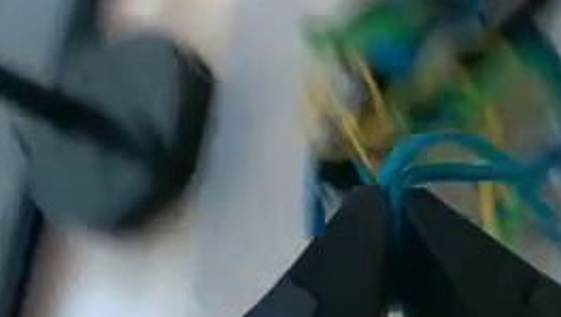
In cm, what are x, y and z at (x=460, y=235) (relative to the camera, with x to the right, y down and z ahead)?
(2.3, 1.0, 8.6)

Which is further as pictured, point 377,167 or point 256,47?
point 256,47

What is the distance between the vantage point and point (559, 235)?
25.9 centimetres

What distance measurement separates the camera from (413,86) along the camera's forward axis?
0.906ft

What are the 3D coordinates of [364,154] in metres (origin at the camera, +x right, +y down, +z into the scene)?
(0.035, -0.002, 0.284)

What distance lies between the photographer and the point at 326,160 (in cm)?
29.7

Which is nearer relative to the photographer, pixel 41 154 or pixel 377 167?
pixel 377 167

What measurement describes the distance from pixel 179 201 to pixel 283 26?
11.3 cm

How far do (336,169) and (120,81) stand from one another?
16.9 cm

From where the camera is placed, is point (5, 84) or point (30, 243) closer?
point (5, 84)

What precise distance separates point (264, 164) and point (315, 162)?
2.58 inches

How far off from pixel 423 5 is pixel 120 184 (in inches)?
7.34

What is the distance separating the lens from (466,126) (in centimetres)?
26.6

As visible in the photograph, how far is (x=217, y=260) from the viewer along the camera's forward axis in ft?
1.188

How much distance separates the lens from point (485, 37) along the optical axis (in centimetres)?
27.5

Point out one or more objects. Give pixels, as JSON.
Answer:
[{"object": "blue rubber band", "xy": [498, 152]}]

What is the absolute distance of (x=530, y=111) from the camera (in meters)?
0.274

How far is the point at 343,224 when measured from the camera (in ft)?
0.300
